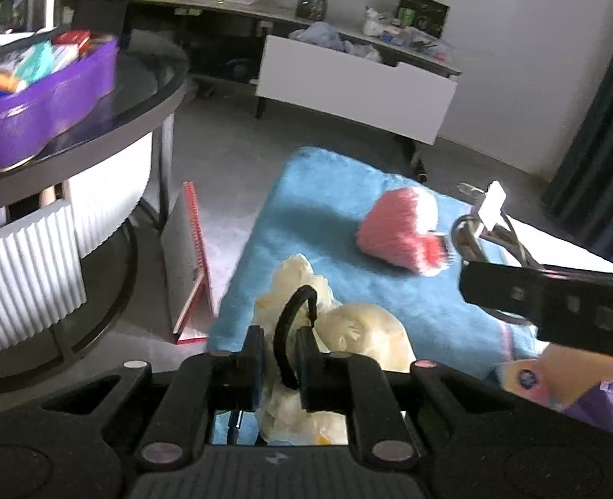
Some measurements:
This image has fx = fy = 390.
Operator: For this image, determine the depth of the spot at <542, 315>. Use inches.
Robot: 3.8
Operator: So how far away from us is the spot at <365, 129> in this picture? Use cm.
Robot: 156.5
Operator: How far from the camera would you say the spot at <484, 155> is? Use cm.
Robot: 163.5
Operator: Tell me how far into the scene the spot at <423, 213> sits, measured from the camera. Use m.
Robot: 0.335
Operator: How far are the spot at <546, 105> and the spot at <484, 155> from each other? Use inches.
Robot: 15.3
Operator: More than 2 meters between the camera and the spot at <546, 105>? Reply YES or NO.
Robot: NO
